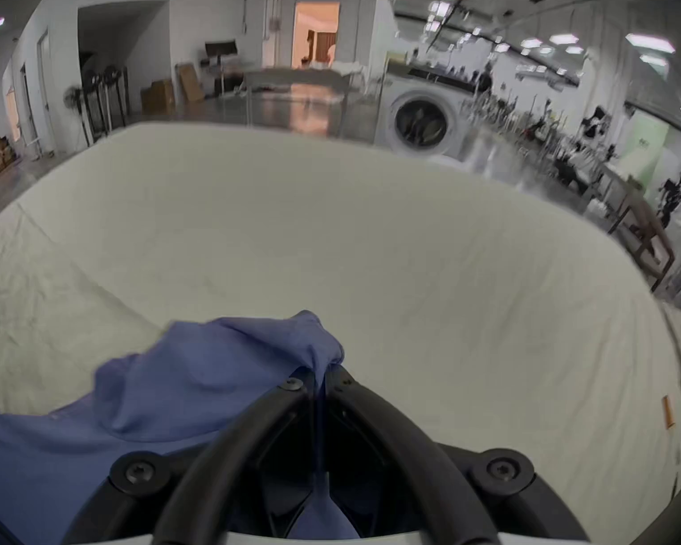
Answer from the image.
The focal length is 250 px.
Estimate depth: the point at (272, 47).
About 4.344 m.
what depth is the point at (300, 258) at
About 0.294 m.
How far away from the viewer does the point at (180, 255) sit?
About 0.272 m.
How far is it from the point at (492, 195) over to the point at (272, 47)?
About 6.808 m.
